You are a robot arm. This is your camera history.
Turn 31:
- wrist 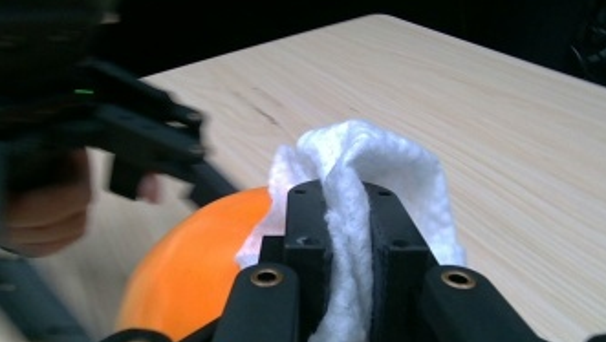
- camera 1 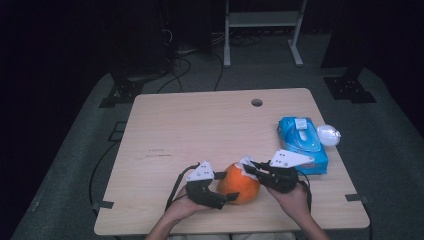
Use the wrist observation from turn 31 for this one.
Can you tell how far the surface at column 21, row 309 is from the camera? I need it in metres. Approximately 0.107 m
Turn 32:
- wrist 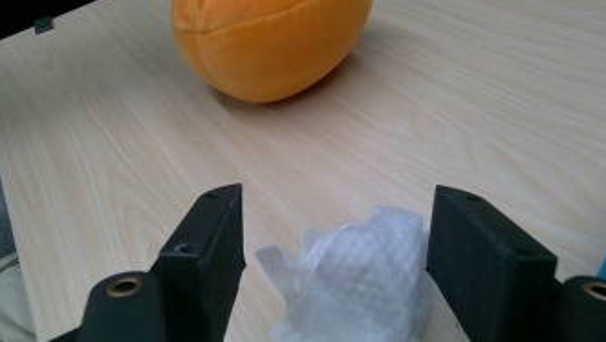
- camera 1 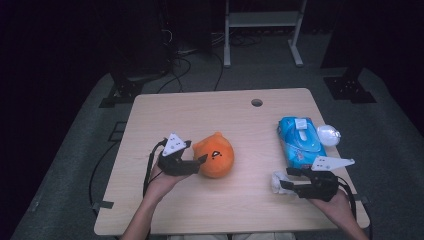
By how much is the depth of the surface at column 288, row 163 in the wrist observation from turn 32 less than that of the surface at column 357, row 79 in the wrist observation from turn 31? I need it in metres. 0.236 m
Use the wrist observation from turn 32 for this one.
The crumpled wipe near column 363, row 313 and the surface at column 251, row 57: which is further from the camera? The surface at column 251, row 57
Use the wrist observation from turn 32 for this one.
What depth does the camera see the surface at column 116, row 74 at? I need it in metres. Approximately 0.371 m
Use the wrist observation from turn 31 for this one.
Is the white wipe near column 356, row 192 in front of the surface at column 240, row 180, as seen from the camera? Yes
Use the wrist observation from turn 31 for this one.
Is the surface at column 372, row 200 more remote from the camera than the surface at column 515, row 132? No
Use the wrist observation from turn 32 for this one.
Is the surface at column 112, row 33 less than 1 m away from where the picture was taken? Yes
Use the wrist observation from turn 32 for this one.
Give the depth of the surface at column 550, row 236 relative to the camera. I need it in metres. Approximately 0.184 m
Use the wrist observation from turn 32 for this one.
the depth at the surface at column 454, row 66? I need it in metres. Approximately 0.289 m
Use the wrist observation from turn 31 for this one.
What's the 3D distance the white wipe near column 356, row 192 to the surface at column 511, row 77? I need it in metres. Approximately 0.467 m
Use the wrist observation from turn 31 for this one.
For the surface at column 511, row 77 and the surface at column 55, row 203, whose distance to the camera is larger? The surface at column 511, row 77
